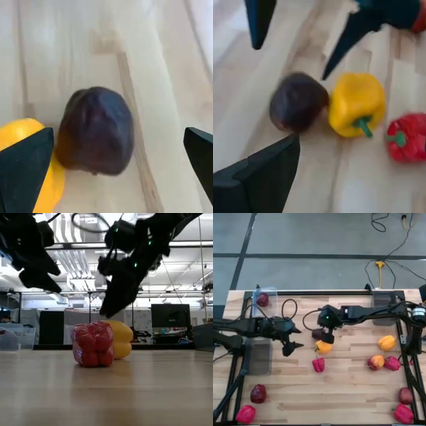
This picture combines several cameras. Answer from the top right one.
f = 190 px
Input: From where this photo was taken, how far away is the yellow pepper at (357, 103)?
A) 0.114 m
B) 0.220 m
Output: B) 0.220 m
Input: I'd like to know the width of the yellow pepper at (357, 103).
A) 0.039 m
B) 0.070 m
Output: B) 0.070 m
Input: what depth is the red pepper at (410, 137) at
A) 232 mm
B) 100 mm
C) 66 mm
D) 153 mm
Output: A) 232 mm
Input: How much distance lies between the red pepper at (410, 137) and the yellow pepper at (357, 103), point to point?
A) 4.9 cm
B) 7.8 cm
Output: B) 7.8 cm
